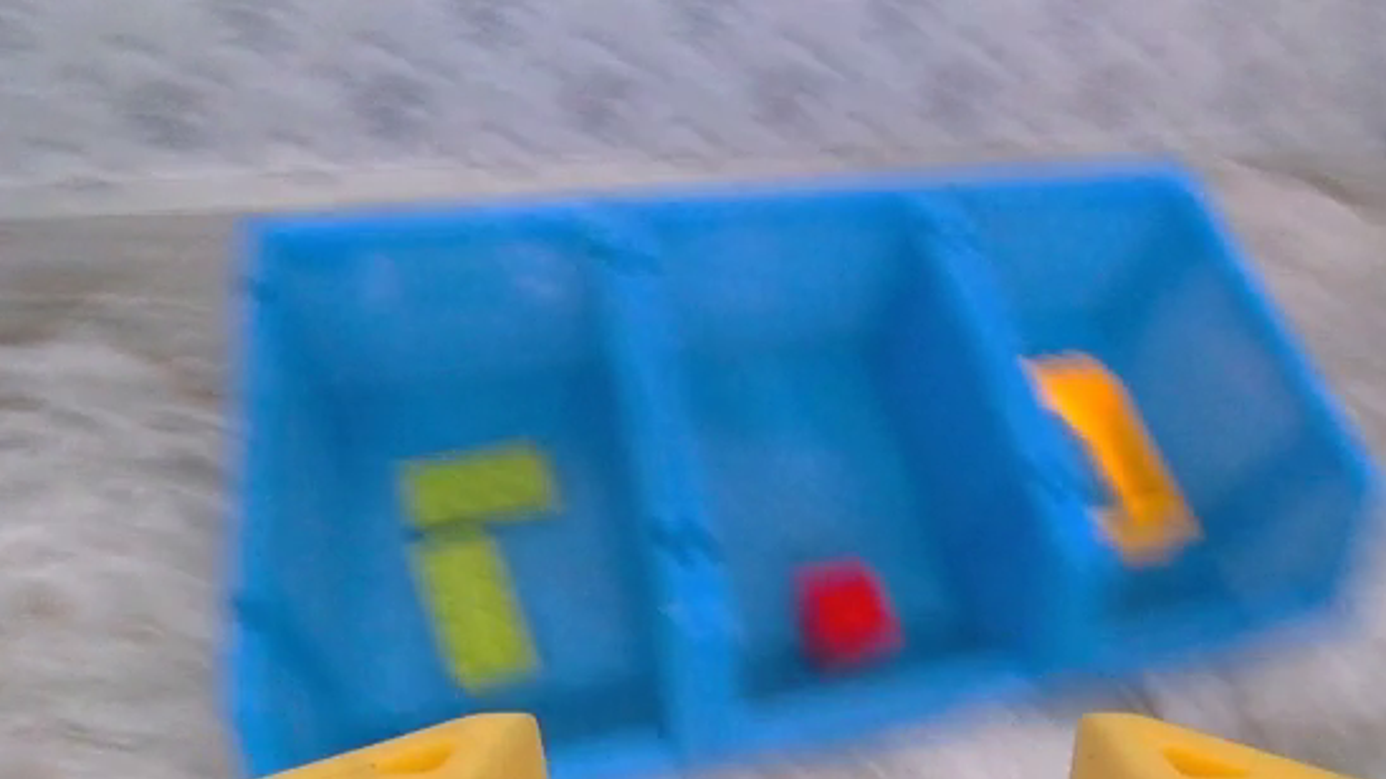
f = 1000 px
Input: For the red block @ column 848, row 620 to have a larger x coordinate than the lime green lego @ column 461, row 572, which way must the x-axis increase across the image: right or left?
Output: right
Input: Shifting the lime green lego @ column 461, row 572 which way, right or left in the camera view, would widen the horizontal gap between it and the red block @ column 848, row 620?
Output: left
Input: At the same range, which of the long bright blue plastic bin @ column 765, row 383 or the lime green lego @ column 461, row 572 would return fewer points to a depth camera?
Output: the lime green lego
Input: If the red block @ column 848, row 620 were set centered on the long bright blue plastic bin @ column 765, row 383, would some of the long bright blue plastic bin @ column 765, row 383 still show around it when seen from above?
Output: yes
